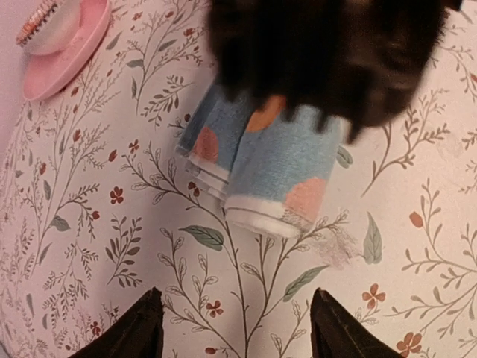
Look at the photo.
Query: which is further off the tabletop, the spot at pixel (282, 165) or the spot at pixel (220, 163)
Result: spot at pixel (282, 165)
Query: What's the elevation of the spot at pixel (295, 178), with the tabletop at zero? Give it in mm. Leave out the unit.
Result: 51
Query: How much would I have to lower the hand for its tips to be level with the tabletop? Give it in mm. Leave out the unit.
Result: 62
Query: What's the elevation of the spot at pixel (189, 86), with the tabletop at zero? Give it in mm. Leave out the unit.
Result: 0
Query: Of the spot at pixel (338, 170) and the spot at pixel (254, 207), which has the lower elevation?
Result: spot at pixel (338, 170)
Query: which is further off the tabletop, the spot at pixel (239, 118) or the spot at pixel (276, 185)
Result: spot at pixel (276, 185)
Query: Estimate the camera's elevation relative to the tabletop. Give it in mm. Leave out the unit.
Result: 161
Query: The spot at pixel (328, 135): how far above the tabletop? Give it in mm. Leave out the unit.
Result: 41
